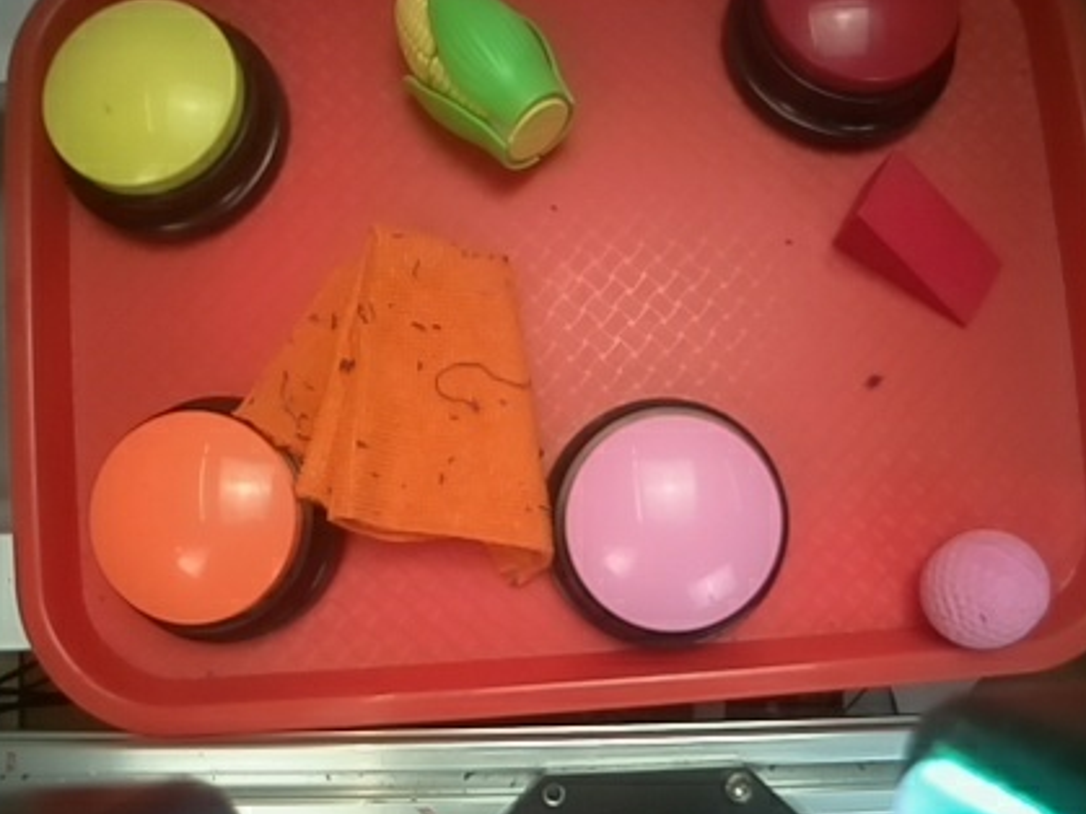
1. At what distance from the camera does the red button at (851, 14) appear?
~10.9 inches
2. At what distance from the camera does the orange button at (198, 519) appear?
~10.5 inches
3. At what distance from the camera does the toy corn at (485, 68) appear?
~10.6 inches
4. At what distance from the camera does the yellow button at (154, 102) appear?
~10.6 inches
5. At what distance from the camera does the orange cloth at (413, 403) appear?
~11.0 inches
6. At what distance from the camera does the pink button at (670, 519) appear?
~10.6 inches
